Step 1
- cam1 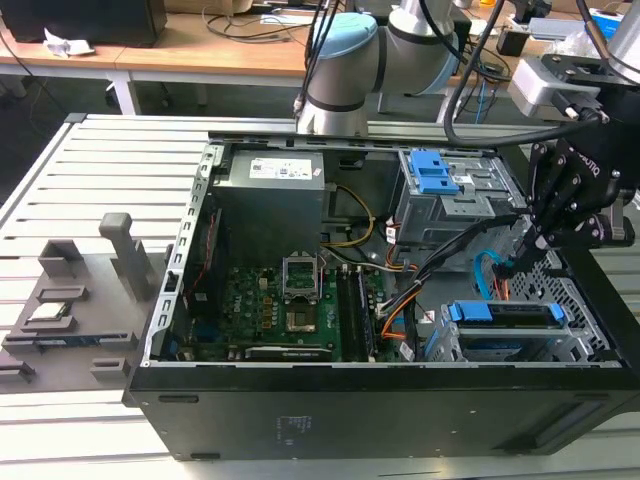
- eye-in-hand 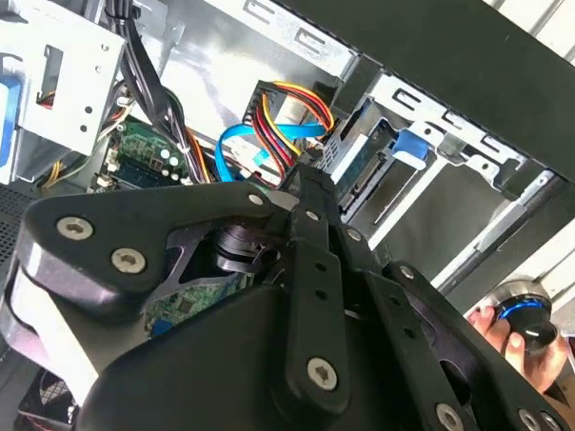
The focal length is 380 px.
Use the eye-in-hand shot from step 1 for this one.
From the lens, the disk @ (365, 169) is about 0.20 meters away.
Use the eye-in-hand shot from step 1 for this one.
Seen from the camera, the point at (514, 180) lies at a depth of 0.18 meters.
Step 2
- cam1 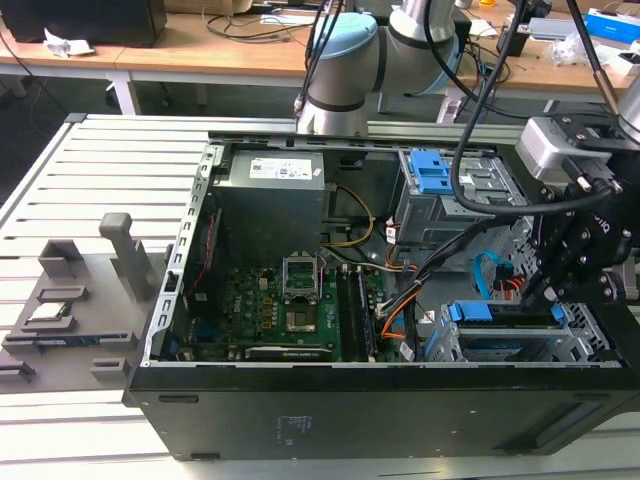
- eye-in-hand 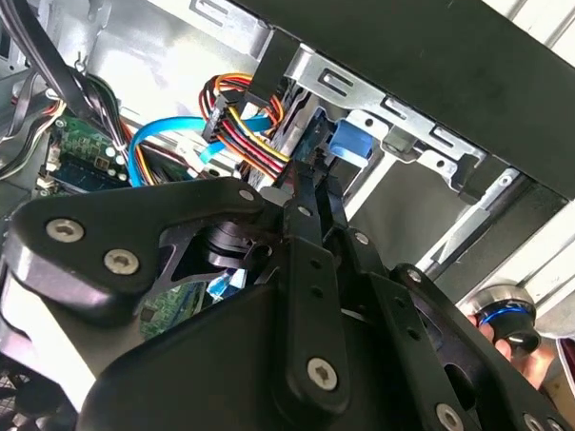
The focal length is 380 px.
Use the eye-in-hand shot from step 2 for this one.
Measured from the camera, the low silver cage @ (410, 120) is 0.13 meters away.
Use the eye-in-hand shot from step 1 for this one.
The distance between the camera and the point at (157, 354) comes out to 0.06 meters.
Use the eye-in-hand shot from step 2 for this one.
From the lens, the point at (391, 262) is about 0.24 meters away.
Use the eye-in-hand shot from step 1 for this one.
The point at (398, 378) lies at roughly 0.07 meters from the camera.
